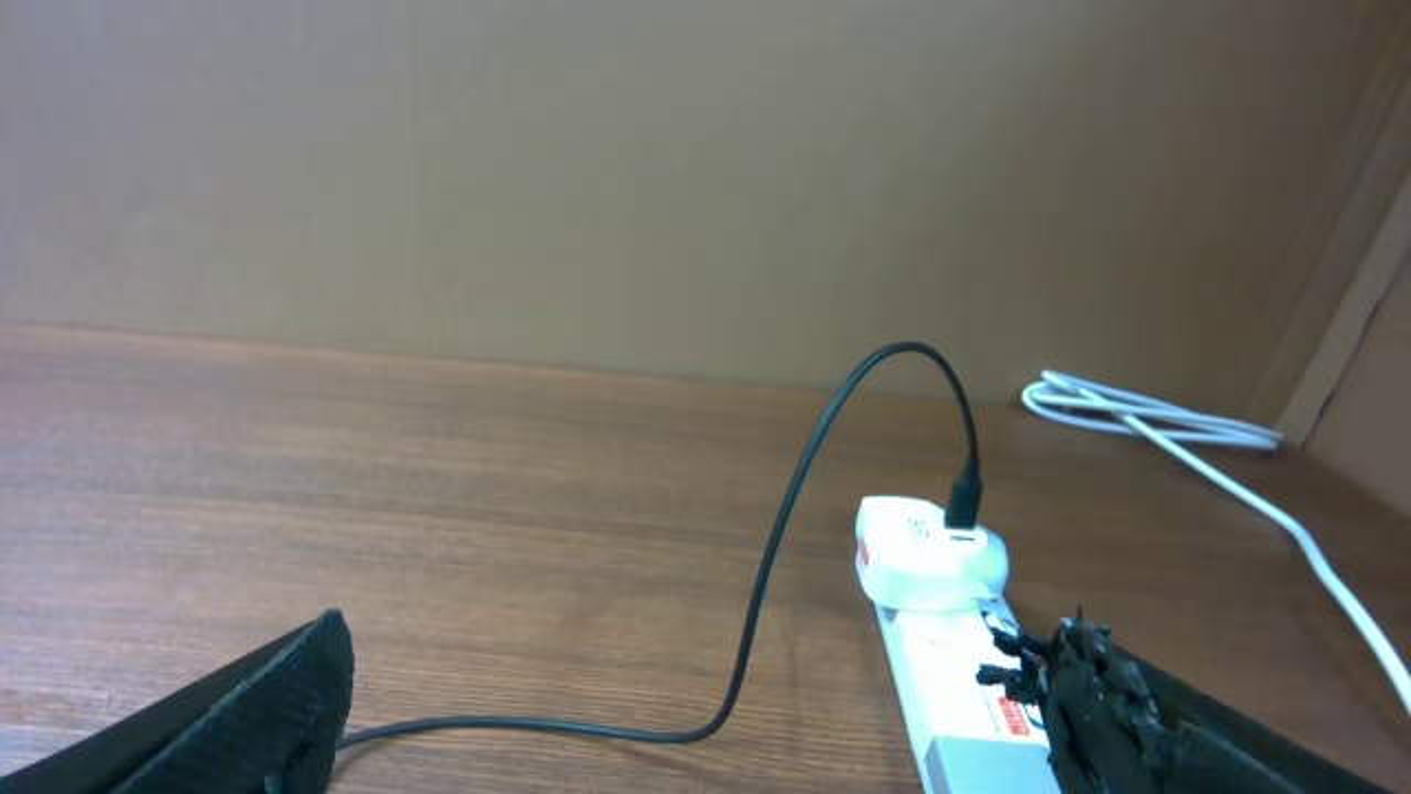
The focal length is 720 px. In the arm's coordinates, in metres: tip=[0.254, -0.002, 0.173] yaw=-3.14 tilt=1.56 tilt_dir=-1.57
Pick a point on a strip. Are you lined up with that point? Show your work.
Strip: pixel (951, 629)
Spot straight below the gripper: below the picture
Gap right in the picture ≈ 0.133 m
Gap up in the picture ≈ 0.187 m
Picture right, in the arm's axes = (cos(yaw), sin(yaw)) = (cos(-3.14), sin(-3.14)) = (-1.000, -0.002)
Picture up, in the arm's axes = (-sin(yaw), cos(yaw)) = (0.002, -1.000)
Move = gap right · picture right + gap up · picture up = 0.133 · (-1.000, -0.002) + 0.187 · (0.002, -1.000) = (-0.133, -0.187) m
Goal = tip + move = (0.254, -0.002) + (-0.133, -0.187) = (0.121, -0.189) m
Length of the move = √((-0.133)² + (-0.187)²) = 0.229 m
Lined up (within 0.02 m)? 0.229 ≥ 0.02, so no
